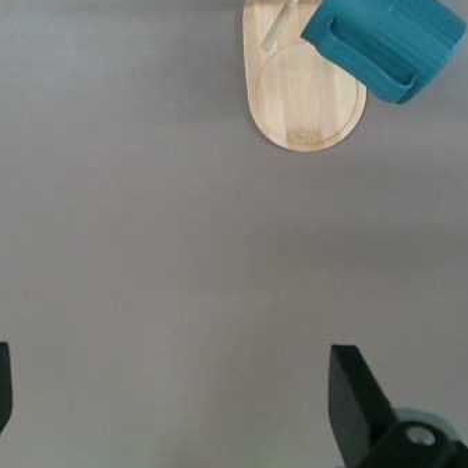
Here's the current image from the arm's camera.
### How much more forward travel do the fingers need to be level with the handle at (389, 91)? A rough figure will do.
About 23 centimetres, forward only.

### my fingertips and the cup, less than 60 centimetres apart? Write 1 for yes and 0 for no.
1

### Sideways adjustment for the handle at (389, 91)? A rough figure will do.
Around 14 centimetres right.

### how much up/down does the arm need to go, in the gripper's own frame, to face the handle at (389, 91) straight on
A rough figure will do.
Target offset 10 centimetres up.

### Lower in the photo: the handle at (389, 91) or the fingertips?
The fingertips are lower in the photo.

